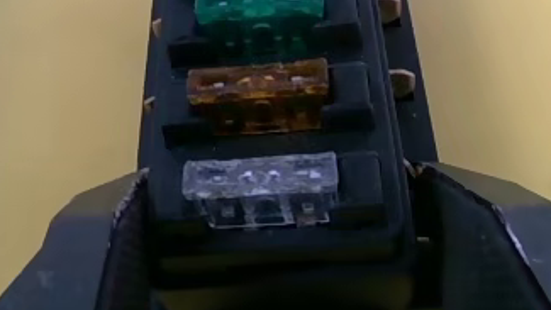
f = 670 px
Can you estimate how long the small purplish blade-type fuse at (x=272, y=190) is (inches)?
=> Best guess, 0.8 in.
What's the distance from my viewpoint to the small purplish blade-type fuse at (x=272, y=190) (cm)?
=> Roughly 8.8 cm from the viewpoint.
